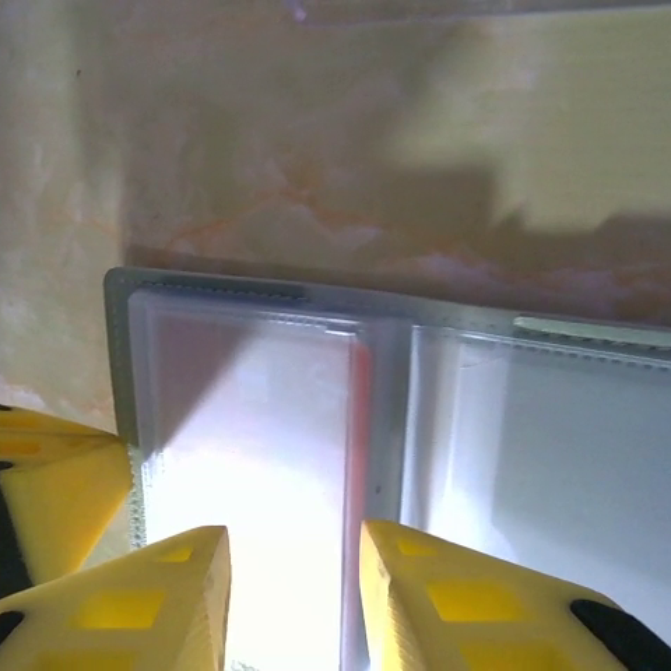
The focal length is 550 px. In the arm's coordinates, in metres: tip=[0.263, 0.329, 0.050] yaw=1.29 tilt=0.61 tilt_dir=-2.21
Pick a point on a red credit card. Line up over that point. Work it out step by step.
Red credit card: pixel (358, 406)
Spot straight below the gripper: (358, 488)
Offset right in the picture ≈ 0.000 m
Offset up in the picture ≈ 0.018 m
Picture right, in the arm's axes = (cos(yaw), sin(yaw)) = (cos(1.29), sin(1.29)) = (0.277, 0.961)
Picture up, in the arm's axes = (-sin(yaw), cos(yaw)) = (-0.961, 0.277)
Move = offset right · picture right + offset up · picture up = 0.000 · (0.277, 0.961) + 0.018 · (-0.961, 0.277) = (-0.017, 0.005) m
Goal = tip + move = (0.263, 0.329) + (-0.017, 0.005) = (0.246, 0.334) m
Length of the move = √((-0.017)² + 0.005²) = 0.018 m
Already lined up (within 0.02 m)? 0.018 < 0.02, so yes
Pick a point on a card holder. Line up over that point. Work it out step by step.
Card holder: pixel (534, 462)
Spot straight below the gripper: (358, 488)
Offset right in the picture ≈ 0.032 m
Offset up in the picture ≈ 0.011 m
Picture right, in the arm's axes = (cos(yaw), sin(yaw)) = (cos(1.29), sin(1.29)) = (0.277, 0.961)
Picture up, in the arm's axes = (-sin(yaw), cos(yaw)) = (-0.961, 0.277)
Move = offset right · picture right + offset up · picture up = 0.032 · (0.277, 0.961) + 0.011 · (-0.961, 0.277) = (-0.002, 0.034) m
Goal = tip + move = (0.263, 0.329) + (-0.002, 0.034) = (0.261, 0.363) m
Length of the move = √((-0.002)² + 0.034²) = 0.034 m
Already lined up (within 0.02 m)? 0.034 ≥ 0.02, so no
